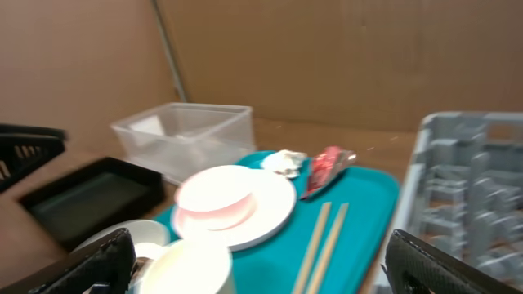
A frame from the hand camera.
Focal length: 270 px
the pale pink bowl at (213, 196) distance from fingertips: 29.3 centimeters.
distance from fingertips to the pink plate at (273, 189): 32.9 centimeters.
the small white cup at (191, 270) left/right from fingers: 5.8 centimeters to the left.
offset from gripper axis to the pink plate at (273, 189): 2.1 centimeters to the right, then 16.6 centimeters down.
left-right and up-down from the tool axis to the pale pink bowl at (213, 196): 6.6 centimeters to the left, then 15.1 centimeters down.
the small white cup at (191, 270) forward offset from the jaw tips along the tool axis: 8.8 centimeters.
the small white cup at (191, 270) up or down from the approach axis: Down.
